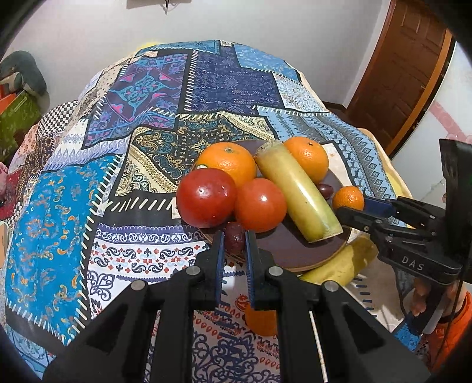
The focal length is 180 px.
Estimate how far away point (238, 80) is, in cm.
36.5
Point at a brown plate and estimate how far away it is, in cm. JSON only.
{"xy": [294, 254], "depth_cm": 15.2}
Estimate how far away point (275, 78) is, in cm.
39.4
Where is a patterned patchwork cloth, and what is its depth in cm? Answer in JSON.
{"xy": [94, 221], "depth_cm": 14.6}
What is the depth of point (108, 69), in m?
0.36
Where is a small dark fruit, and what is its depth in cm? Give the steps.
Position in the image: (235, 239)
Endpoints: (234, 221), (234, 255)
Size in pixels = 255 - 221 = 34 px
Physical size ≈ 2.5 cm
Depth = focal length * physical size / size in pixels = 180 * 2.5 / 34 = 13.2 cm
